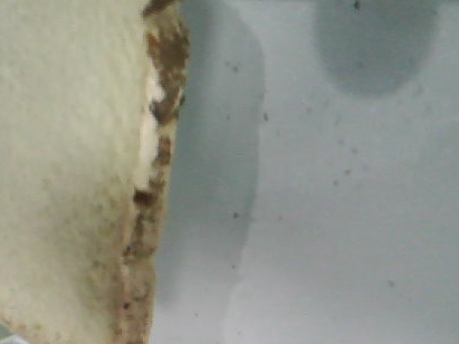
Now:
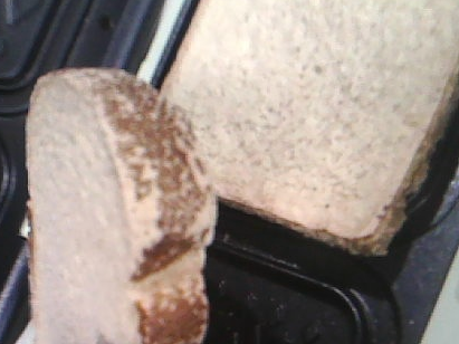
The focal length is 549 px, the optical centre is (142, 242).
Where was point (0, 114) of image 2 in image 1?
out of view
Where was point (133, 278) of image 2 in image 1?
moved
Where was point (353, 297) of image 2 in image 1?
out of view
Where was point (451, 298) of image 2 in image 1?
out of view
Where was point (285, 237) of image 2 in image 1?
out of view
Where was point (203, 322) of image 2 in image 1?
on the gripper
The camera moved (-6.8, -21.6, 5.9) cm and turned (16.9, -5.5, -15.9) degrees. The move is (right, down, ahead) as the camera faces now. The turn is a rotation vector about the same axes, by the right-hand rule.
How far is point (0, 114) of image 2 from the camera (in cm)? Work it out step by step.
Same point in image 1: out of view, so can't triangulate
Depth: about 22.2 cm
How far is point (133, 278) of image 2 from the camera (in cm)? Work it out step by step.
Same point in image 1: it moved, so can't triangulate
Depth: about 9.9 cm
